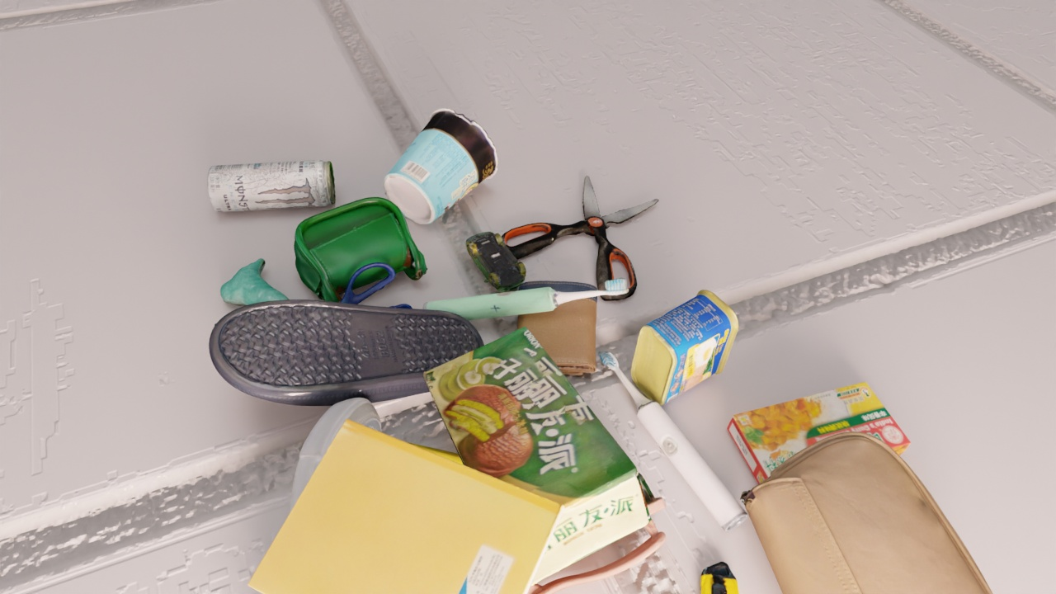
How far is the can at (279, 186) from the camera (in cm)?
94.5
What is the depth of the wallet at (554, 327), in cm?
82.4
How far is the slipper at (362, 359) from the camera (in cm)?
75.5
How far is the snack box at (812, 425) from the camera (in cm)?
74.4
